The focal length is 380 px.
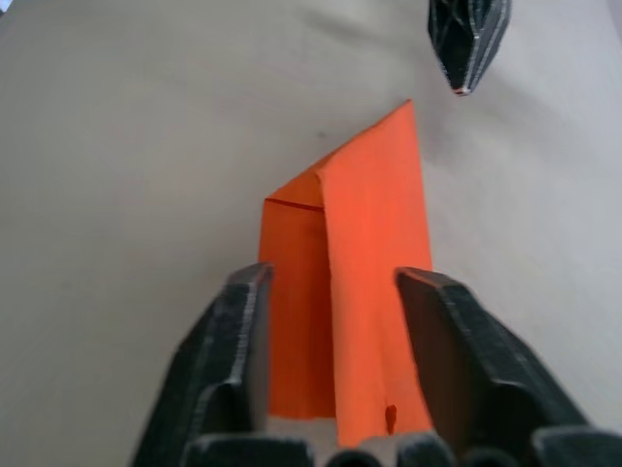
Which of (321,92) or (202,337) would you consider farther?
(321,92)

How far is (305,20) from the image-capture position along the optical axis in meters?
0.174

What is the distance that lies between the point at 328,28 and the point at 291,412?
16.5 cm

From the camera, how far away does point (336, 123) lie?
6.29 inches

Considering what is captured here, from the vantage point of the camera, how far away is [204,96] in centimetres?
13.6

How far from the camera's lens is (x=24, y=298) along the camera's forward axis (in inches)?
3.63

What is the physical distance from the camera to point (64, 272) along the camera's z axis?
3.86 inches

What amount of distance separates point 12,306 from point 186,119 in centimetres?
7.5

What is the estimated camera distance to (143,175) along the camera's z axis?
116 mm

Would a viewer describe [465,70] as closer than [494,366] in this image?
No

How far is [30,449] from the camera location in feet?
0.273

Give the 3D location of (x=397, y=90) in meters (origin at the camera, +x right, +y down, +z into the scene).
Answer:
(0.042, -0.068, 0.184)

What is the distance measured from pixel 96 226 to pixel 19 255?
0.019 m

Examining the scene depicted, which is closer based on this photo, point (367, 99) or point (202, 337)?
point (202, 337)

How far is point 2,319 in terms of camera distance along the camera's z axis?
8.9 cm

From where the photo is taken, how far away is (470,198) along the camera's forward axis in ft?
0.578

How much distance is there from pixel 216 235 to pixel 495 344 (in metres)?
0.084

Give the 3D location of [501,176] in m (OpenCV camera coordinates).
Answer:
(0.096, -0.028, 0.193)

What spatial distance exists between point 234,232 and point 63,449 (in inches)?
2.72

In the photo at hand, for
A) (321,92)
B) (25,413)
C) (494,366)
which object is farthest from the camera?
(321,92)

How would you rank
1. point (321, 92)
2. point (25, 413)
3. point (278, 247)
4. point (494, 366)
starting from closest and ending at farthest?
point (494, 366) < point (25, 413) < point (278, 247) < point (321, 92)

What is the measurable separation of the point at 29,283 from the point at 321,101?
0.396 ft

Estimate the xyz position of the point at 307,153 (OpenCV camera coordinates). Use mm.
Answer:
(-2, -30, 147)
